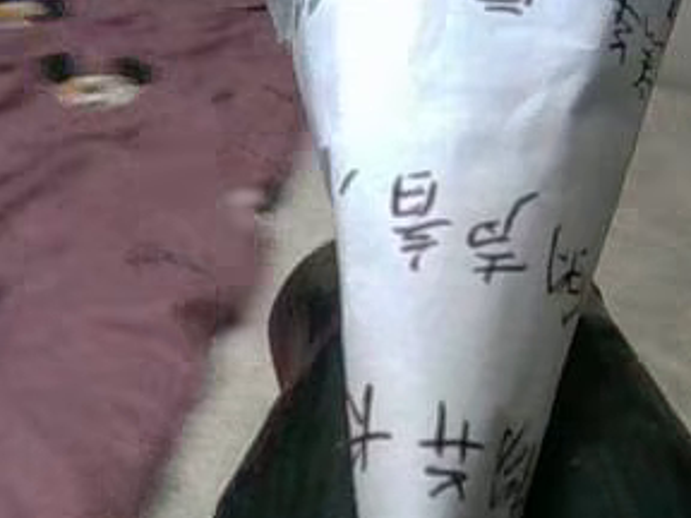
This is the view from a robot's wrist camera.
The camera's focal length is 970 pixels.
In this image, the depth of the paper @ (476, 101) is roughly 0.06 metres.
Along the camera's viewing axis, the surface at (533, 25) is 0.06 metres out.
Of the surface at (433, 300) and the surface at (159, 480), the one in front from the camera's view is the surface at (433, 300).
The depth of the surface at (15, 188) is 0.91 metres.
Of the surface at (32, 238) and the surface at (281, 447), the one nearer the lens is the surface at (281, 447).
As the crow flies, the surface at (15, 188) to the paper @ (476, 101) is 0.91 metres.
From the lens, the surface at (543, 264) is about 0.06 metres away.
